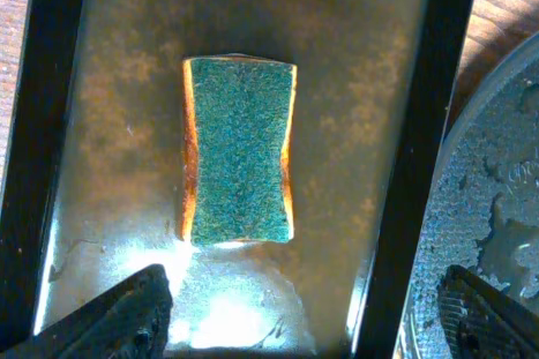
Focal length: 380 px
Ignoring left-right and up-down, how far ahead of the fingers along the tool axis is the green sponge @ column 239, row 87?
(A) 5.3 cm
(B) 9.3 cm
(B)
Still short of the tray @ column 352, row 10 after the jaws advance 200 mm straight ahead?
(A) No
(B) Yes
(A)
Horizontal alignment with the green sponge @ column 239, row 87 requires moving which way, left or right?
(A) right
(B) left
(B)
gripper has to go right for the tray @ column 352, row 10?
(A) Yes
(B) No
(A)
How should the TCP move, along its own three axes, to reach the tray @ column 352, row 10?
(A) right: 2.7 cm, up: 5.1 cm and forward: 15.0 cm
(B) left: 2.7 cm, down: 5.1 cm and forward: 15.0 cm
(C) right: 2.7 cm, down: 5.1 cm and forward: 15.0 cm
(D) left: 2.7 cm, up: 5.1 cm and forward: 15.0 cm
(A)
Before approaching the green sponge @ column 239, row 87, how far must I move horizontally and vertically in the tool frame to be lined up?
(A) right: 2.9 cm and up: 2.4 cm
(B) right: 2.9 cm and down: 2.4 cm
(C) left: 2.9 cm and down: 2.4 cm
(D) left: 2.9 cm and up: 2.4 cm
(D)
